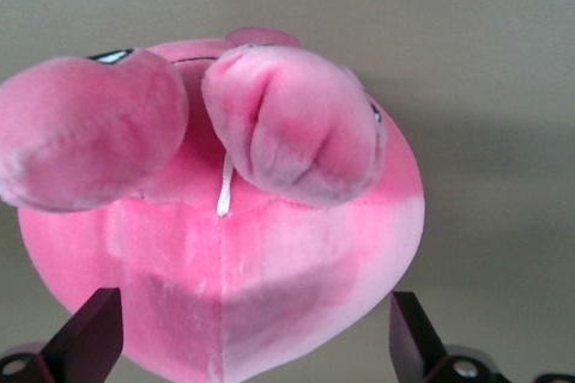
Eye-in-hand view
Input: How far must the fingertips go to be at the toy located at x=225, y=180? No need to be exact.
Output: Approximately 0.05 m
